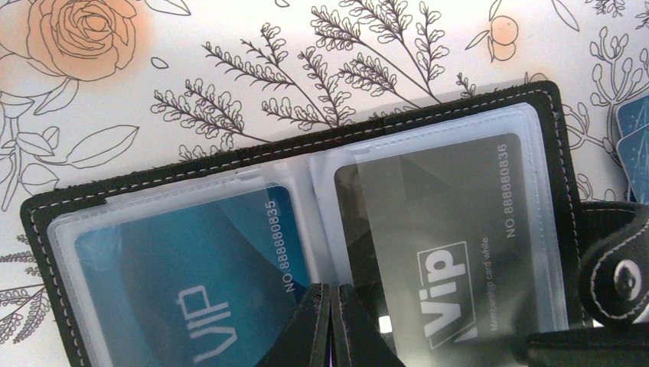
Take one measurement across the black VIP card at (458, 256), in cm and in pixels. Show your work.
Real span ~ 5.5 cm
Edge pixels: (352, 276), (529, 244)
Span in pixels = sqrt((529 - 352)**2 + (276 - 244)**2) = 180 px
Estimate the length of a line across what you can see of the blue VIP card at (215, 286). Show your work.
Real span ~ 5.6 cm
Edge pixels: (96, 315), (305, 266)
Span in pixels = sqrt((305 - 96)**2 + (315 - 266)**2) = 215 px
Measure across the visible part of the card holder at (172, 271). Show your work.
Real span ~ 15.7 cm
Edge pixels: (56, 318), (578, 200)
Span in pixels = sqrt((578 - 56)**2 + (318 - 200)**2) = 535 px
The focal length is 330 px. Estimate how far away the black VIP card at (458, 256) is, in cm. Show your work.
Depth = focal length * real span / span in pixels = 330 * 5.5 / 180 = 10.1 cm
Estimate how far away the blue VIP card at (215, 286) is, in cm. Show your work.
Depth = focal length * real span / span in pixels = 330 * 5.6 / 215 = 8.6 cm
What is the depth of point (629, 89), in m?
0.11
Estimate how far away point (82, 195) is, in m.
0.09
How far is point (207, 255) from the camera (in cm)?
8.8
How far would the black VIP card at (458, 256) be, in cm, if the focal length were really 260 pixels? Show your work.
Depth = focal length * real span / span in pixels = 260 * 5.5 / 180 = 7.9 cm
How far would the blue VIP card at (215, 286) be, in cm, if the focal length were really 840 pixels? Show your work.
Depth = focal length * real span / span in pixels = 840 * 5.6 / 215 = 21.9 cm
